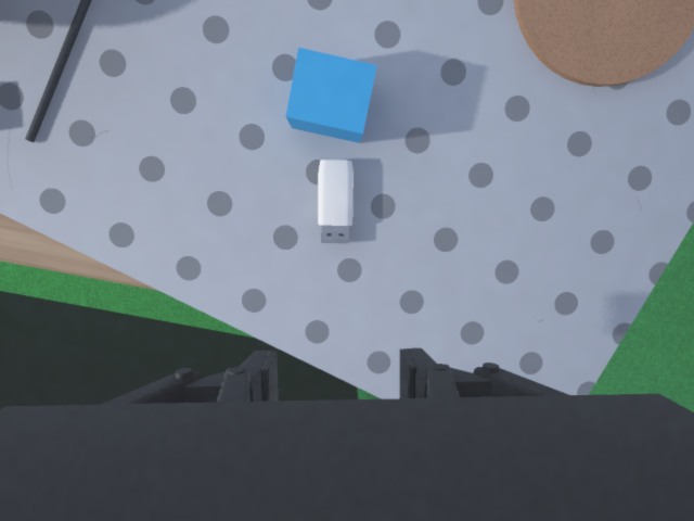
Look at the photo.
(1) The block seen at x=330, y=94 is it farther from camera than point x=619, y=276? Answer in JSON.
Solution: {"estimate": false}
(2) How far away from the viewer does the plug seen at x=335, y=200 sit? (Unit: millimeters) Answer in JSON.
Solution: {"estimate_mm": 196}
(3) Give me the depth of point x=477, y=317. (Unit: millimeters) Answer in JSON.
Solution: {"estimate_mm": 214}
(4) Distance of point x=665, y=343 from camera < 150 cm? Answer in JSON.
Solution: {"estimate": true}
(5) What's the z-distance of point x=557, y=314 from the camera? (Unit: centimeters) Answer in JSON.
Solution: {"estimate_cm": 21.5}
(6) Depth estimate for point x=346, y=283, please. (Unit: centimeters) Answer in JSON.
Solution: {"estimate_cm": 21.0}
